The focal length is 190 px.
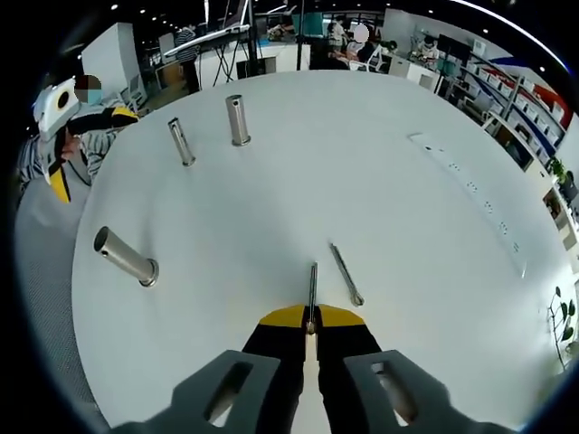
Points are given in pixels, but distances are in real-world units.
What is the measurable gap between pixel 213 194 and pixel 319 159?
12.1 cm

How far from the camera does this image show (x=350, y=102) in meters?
0.318

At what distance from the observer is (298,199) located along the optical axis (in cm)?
17.5

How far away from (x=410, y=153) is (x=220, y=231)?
26.1 cm

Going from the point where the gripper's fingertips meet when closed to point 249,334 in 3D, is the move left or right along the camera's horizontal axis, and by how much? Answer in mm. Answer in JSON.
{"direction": "left", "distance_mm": 39}

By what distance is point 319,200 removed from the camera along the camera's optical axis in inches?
6.88

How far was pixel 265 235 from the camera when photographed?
0.501 ft

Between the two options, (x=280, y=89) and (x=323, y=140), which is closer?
(x=323, y=140)

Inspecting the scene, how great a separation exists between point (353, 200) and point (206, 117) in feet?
0.953

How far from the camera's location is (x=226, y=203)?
16.9 centimetres

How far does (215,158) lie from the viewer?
0.207 meters

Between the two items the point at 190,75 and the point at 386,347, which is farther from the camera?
the point at 190,75

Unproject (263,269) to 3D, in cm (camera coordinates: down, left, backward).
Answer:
(3.6, 2.8, -13.7)

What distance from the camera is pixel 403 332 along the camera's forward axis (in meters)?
0.111

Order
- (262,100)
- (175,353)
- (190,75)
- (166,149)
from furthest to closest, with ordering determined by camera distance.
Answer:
(190,75)
(262,100)
(166,149)
(175,353)

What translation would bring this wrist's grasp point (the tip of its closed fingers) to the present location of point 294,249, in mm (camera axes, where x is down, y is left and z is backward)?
(-40, 10, -22)

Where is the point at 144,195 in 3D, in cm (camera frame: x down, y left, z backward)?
(-3.2, 19.3, -17.5)

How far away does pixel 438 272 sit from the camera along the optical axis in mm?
136

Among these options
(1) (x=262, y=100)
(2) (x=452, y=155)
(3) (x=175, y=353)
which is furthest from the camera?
(1) (x=262, y=100)

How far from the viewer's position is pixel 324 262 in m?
0.142

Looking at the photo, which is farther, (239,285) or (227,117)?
(227,117)

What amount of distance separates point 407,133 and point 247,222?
0.960 ft

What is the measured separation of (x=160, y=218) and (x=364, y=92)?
47.9cm

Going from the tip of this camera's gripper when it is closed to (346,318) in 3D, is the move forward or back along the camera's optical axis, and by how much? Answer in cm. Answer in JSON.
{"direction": "back", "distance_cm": 3.6}

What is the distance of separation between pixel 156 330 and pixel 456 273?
10.56 inches

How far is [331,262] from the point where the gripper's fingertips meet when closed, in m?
0.039

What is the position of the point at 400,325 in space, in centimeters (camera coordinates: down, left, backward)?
(7.7, -7.3, -11.4)
